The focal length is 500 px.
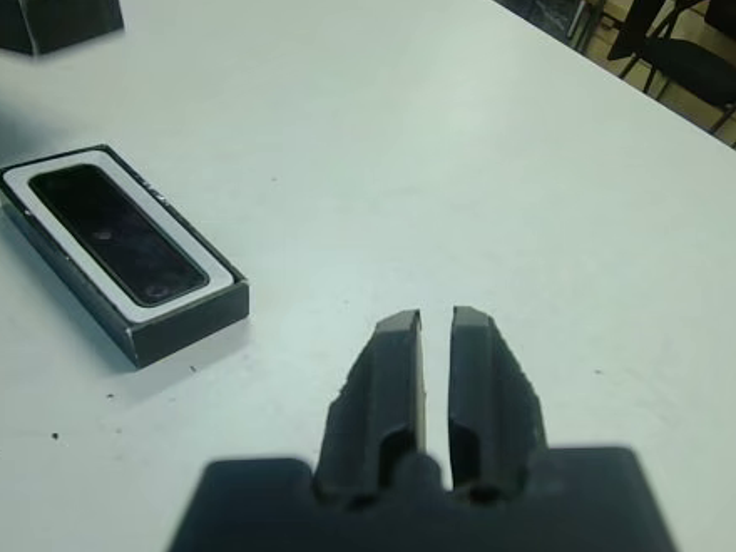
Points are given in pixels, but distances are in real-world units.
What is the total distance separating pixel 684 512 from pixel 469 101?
34.4 cm

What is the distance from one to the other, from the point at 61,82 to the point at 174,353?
210 mm

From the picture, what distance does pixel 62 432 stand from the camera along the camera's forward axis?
17.6 centimetres

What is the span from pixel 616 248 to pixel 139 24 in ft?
1.209

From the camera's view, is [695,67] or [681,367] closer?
[681,367]

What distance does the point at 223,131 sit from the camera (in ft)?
1.059

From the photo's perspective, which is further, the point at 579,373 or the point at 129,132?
the point at 129,132

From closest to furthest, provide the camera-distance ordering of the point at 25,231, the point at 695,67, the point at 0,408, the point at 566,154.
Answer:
the point at 0,408, the point at 25,231, the point at 566,154, the point at 695,67

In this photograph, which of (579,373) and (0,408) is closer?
(0,408)

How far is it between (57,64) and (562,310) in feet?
1.096

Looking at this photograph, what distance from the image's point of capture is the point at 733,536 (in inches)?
7.23

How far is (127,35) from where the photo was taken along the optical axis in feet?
1.251

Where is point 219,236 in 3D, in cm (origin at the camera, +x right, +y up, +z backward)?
(-7.1, 1.8, -25.8)

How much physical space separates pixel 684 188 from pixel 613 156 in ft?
0.218

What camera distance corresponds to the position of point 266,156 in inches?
12.31

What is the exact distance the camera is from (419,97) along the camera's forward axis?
1.342 ft

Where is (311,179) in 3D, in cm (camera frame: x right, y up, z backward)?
(-3.2, 5.5, -30.6)

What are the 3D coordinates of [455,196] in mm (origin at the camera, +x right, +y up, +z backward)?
(57, 51, -324)

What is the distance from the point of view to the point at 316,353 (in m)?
0.217

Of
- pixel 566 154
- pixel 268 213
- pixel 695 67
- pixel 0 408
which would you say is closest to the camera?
pixel 0 408

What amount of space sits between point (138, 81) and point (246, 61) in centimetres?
8.0

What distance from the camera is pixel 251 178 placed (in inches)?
11.66

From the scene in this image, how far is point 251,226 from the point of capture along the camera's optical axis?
0.268 metres
